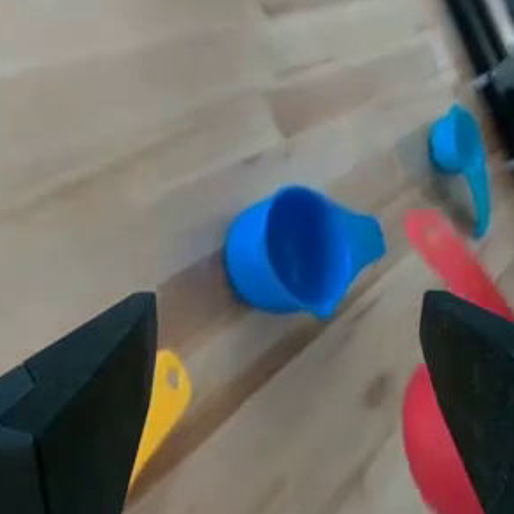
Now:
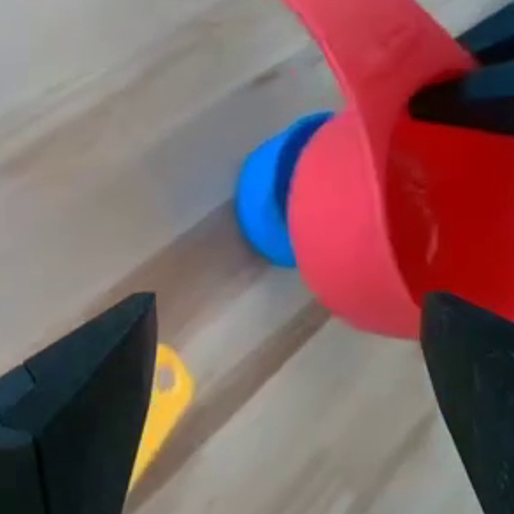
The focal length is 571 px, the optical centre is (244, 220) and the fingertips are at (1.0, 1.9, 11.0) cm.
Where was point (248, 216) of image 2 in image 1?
[237, 261]
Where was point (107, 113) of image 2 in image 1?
[134, 166]
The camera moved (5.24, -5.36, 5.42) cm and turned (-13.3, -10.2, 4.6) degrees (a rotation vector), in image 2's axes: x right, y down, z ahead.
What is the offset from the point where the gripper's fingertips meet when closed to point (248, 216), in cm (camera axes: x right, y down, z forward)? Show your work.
Same point in image 1: (237, 261)
Lens distortion: small
Without the rotation = (237, 261) rotated by (13.3, 10.2, -4.6) degrees = (338, 123)
Shift in y = 123 - 216 = -93 px
Pixels from centre = 123 - 220 = -97 px
Depth = (focal length × move down - pixels from centre × move ahead) / shift = (571 × (-5.36) - (-97) × 5.42) / (-93) = (-3060.56 - (-525.74)) / (-93) = -2534.82 / (-93) = 27.3 cm
Right of the camera = (x - centre x) × depth / focal length = (248 - 244) × 27.3 / 571 = 0.2 cm
Down from the camera = (y - centre y) × depth / focal length = (216 - 220) × 27.3 / 571 = -0.2 cm
Offset = (right, down, depth) - fingertips = (0.2, -0.2, 27.3) - (1.0, 1.9, 11.0) = (-0.8, -2.1, 16.3) cm
Is that point where the fingertips would close? no
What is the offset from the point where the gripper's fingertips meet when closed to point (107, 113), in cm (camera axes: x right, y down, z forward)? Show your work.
Same point in image 1: (134, 166)
Lens distortion: small
Without the rotation = (134, 166) rotated by (13.3, 10.2, -4.6) degrees = (225, 34)
Shift in x = 225 - 107 = 118 px
Pixels from centre = 225 - 244 = -19 px
Depth = (focal length × move right - pixels from centre × move ahead) / shift = (571 × 5.24 - (-19) × 5.42) / 118 = (2992.04 - (-102.98)) / 118 = 3095.02 / 118 = 26.2 cm
Right of the camera = (x - centre x) × depth / focal length = (107 - 244) × 26.2 / 571 = -6.3 cm
Down from the camera = (y - centre y) × depth / focal length = (113 - 220) × 26.2 / 571 = -4.9 cm
Offset = (right, down, depth) - fingertips = (-6.3, -4.9, 26.2) - (1.0, 1.9, 11.0) = (-7.3, -6.8, 15.2) cm
Is that point where the fingertips would close? no
